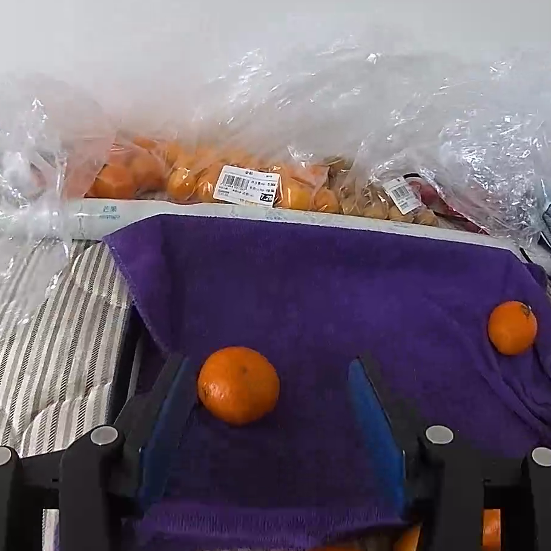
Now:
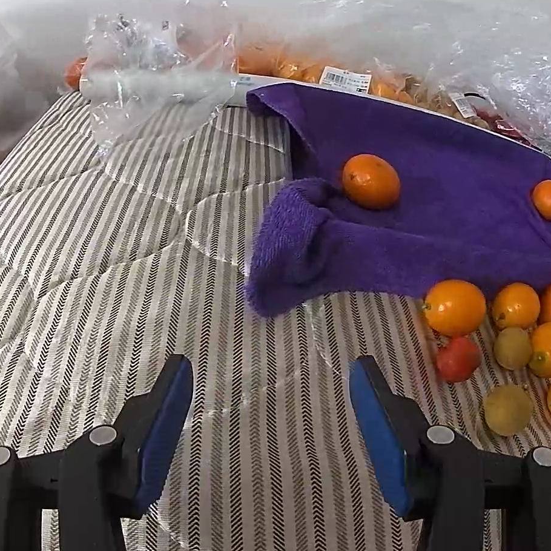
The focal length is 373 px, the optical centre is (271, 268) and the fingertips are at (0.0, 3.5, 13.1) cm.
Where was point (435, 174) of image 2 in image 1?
[350, 326]
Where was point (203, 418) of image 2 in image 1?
out of view
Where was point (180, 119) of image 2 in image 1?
[36, 273]
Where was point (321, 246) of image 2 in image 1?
[133, 542]
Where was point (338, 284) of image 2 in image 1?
[178, 550]
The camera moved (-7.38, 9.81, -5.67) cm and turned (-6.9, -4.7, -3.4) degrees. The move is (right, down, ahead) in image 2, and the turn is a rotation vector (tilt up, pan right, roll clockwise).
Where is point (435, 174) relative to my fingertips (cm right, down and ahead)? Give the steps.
Same point in image 1: (350, 326)
Lens distortion: too large to triangulate
Depth ≈ 30.5 cm
Right of the camera ≈ 14.7 cm
Down from the camera ≈ -8.4 cm
Offset = (right, down, depth) − fingertips = (14.7, -8.4, 30.5) − (0.0, 3.5, 13.1) = (14.7, -11.9, 17.4) cm
If I closed now, would that point be between the fingertips? no
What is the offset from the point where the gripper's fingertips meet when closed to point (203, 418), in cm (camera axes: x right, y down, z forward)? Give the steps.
Same point in image 1: out of view, so can't triangulate
Depth ≈ 14.6 cm
Right of the camera ≈ -2.9 cm
Down from the camera ≈ 6.3 cm
Offset = (right, down, depth) − fingertips = (-2.9, 6.3, 14.6) − (0.0, 3.5, 13.1) = (-2.9, 2.8, 1.5) cm
If I closed now, would that point be between the fingertips? no
